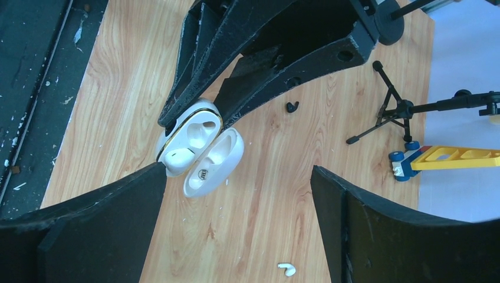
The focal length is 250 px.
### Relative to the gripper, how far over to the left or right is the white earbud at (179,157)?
Left: 3.4 centimeters

